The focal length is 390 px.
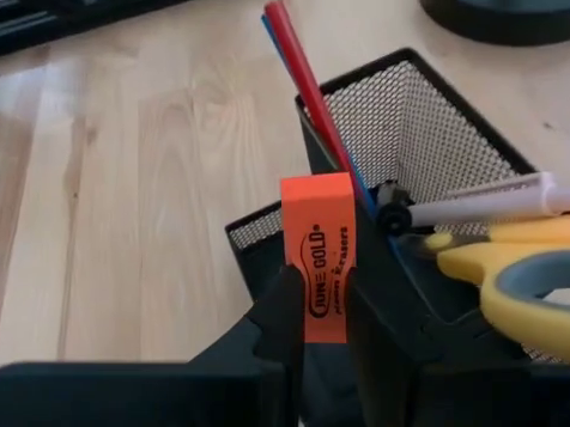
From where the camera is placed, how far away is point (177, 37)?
360 millimetres

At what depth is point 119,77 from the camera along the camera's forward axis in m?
0.345

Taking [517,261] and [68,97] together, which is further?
[68,97]

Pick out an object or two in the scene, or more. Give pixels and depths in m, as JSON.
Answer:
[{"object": "red pen", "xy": [299, 71], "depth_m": 0.137}, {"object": "orange eraser", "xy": [316, 232], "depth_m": 0.103}, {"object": "pale pen", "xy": [486, 199], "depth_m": 0.125}]

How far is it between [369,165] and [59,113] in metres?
0.283

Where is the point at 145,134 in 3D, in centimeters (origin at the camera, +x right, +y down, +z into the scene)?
(-11.0, -6.2, 30.3)

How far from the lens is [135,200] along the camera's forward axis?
0.892ft

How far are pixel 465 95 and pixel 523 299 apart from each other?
23.0 cm

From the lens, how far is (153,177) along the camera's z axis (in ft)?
0.918

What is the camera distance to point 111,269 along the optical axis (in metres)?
0.247

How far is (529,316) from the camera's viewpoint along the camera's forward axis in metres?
0.075

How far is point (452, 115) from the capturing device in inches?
5.73

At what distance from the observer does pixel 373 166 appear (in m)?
0.201

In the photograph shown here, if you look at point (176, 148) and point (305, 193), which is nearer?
point (305, 193)

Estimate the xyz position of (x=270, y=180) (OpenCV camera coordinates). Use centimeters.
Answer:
(-1.0, -2.3, 26.1)

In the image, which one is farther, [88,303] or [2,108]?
[2,108]

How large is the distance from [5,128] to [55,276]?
0.172 metres

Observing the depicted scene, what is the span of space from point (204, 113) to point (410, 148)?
17.7 cm
